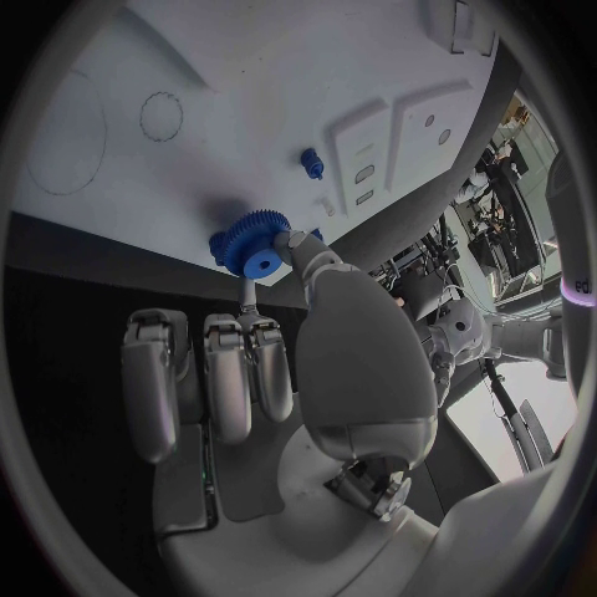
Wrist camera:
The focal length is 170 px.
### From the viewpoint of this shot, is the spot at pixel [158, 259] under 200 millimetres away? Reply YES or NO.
YES.

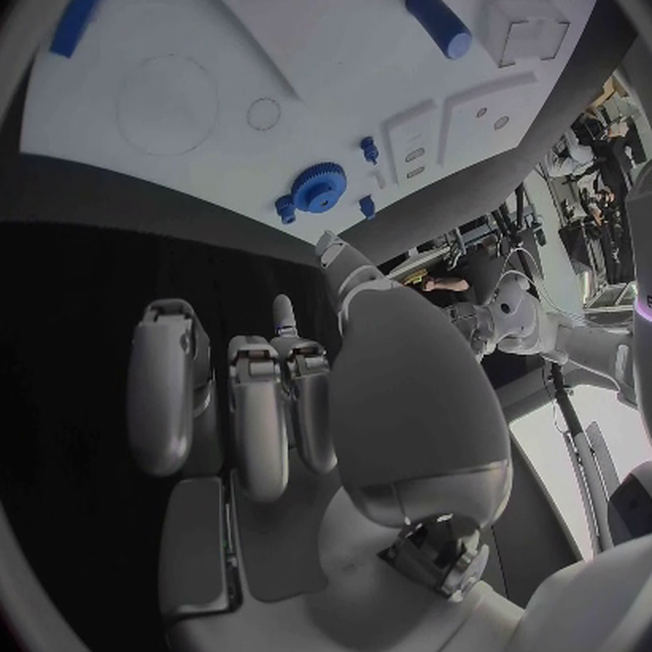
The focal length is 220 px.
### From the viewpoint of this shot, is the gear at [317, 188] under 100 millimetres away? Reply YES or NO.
NO.

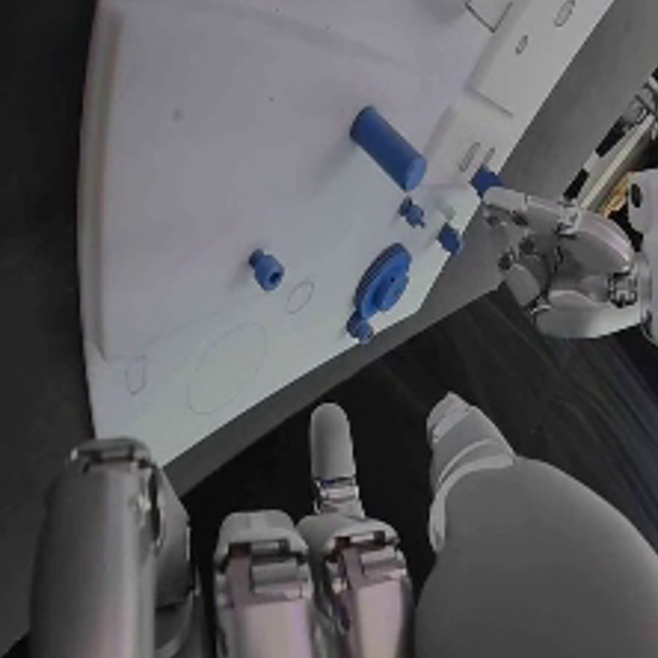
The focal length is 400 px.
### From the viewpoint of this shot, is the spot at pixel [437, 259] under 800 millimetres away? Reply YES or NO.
YES.

